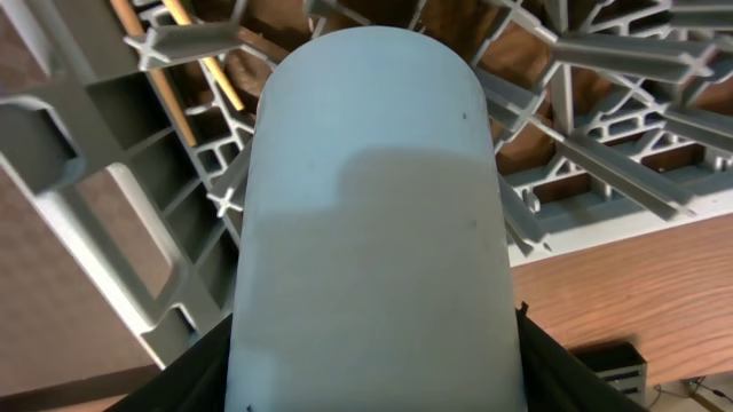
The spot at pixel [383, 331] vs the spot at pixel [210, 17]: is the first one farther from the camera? No
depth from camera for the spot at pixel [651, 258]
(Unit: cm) Looks like 26.0 centimeters.
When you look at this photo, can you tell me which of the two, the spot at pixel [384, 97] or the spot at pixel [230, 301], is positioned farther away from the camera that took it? The farther one is the spot at pixel [230, 301].
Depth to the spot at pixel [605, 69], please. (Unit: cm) The depth is 15.0 centimeters.
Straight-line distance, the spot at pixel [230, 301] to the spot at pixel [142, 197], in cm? Looks like 7.7 centimeters.
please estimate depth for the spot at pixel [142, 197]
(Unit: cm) The camera is 16.4 centimeters from the spot at pixel [142, 197].
